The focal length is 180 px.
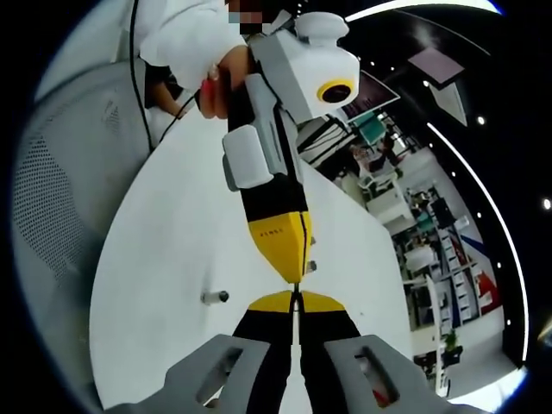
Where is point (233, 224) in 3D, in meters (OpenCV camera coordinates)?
(-0.094, 0.025, 0.301)

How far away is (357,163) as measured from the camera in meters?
2.277

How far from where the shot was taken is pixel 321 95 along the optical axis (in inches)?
4.27

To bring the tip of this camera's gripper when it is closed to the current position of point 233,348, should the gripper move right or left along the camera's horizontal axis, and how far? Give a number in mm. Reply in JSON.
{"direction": "left", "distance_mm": 24}

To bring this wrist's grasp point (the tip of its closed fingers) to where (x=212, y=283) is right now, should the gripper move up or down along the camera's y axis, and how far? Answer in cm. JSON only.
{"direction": "down", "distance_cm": 4.2}

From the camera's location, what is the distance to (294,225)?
97 mm

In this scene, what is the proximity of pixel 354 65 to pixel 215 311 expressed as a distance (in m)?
0.300

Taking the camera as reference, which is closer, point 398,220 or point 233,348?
point 233,348

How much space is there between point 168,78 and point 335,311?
841mm

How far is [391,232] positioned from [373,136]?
2.726 meters

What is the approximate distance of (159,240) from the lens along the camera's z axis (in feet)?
0.653

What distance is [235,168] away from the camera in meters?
0.088

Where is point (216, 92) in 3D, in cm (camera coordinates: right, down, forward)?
(-5.4, -8.9, 11.0)

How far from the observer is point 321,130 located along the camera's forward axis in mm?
822

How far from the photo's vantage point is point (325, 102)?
118 mm

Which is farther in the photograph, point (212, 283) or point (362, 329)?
point (362, 329)

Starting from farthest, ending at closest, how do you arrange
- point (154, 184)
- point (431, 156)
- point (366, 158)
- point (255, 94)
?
1. point (431, 156)
2. point (366, 158)
3. point (154, 184)
4. point (255, 94)

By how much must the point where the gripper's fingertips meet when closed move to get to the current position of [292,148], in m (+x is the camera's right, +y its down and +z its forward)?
(-0.001, -0.110, 0.013)

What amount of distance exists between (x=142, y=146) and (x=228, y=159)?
0.256 metres

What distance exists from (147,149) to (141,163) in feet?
0.093

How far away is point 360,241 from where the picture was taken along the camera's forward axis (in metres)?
0.632

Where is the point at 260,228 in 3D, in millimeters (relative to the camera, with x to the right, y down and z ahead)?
(-16, 10, 100)

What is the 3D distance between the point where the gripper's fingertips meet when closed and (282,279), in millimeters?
201

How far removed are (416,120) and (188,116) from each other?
1.971 meters

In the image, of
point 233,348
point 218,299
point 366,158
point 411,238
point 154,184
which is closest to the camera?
point 233,348

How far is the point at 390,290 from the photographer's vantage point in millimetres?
658

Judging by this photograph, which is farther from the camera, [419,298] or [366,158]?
[419,298]
